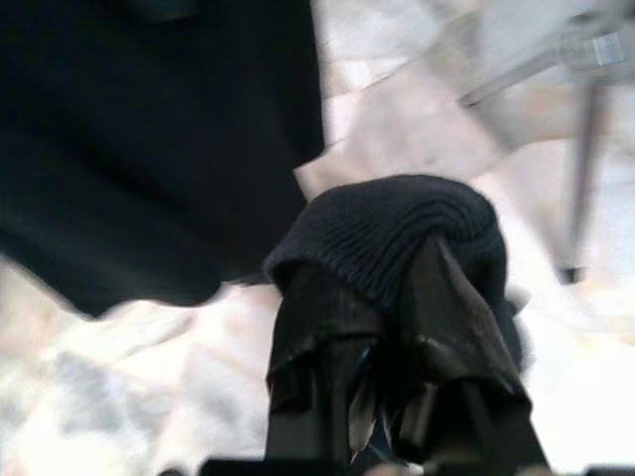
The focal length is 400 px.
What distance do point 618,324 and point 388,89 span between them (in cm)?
60.4

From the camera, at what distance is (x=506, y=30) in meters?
0.889

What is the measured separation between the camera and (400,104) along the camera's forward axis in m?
0.862

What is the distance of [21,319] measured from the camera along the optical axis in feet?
2.769

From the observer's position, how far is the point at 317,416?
0.077 metres

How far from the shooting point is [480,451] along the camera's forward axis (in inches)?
2.86

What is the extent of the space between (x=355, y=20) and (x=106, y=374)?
94.0cm

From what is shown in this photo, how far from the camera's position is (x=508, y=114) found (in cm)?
81.5

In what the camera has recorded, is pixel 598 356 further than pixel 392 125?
No

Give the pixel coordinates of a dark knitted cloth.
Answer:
(398, 228)

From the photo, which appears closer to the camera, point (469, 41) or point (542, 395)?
point (542, 395)

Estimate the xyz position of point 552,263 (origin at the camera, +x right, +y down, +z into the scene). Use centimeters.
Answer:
(39.4, 4.8, 68.3)

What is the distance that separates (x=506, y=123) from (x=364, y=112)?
0.284 m

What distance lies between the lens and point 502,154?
2.584 feet

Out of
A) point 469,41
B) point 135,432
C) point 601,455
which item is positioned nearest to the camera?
point 601,455

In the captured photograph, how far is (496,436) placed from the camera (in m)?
0.075

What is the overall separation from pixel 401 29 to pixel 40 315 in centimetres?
100.3

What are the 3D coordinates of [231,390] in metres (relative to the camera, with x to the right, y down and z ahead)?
(-0.147, 0.268, 0.704)
